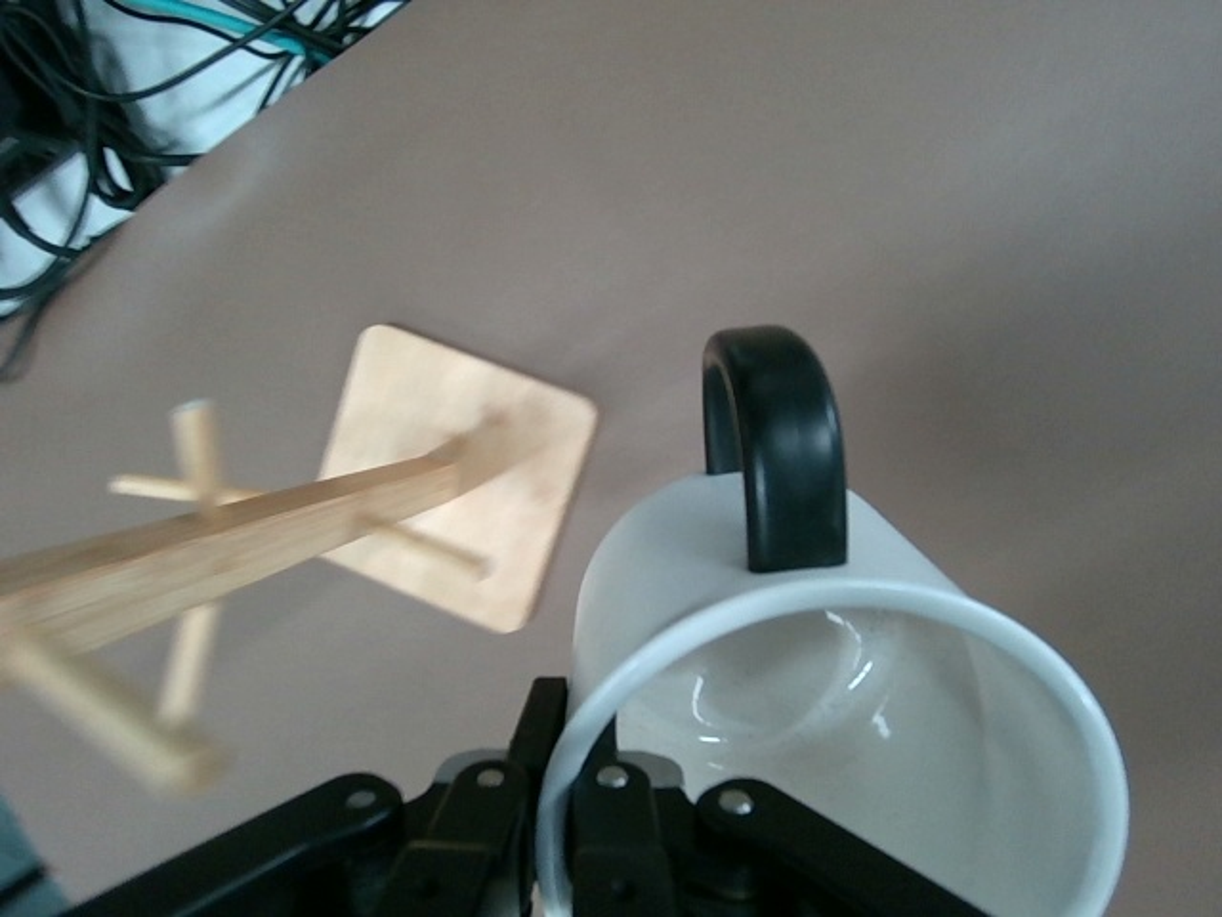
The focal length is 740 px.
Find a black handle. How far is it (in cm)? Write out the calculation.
Pixel: (770, 405)
Endpoints: (761, 328), (785, 567)
Apparent span = √((785 - 761)² + (567 - 328)²) = 240 px
True span ≈ 4.1 cm
Depth = focal length · true span / apparent span = 740 · 4.1 / 240 = 12.6 cm
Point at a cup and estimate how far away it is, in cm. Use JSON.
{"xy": [787, 648], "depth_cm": 19.4}
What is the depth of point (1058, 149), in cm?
40.1
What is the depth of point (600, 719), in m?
0.121
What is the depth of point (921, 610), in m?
0.114
